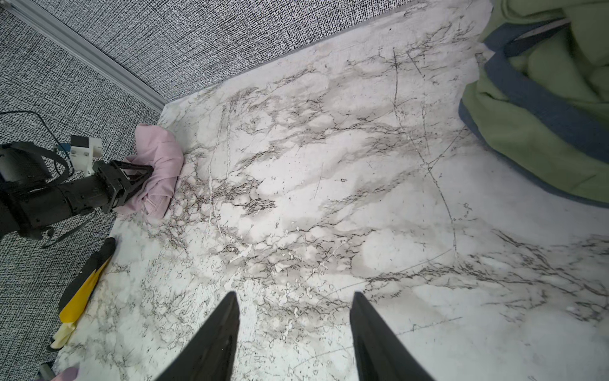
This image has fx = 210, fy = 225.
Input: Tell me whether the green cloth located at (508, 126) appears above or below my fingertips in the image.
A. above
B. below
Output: A
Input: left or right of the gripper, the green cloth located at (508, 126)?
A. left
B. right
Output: B
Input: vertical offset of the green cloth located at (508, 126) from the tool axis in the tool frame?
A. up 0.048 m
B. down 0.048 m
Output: A
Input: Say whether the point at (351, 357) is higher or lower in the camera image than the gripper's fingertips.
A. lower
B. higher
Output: A
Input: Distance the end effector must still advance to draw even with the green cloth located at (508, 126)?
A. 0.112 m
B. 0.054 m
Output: A
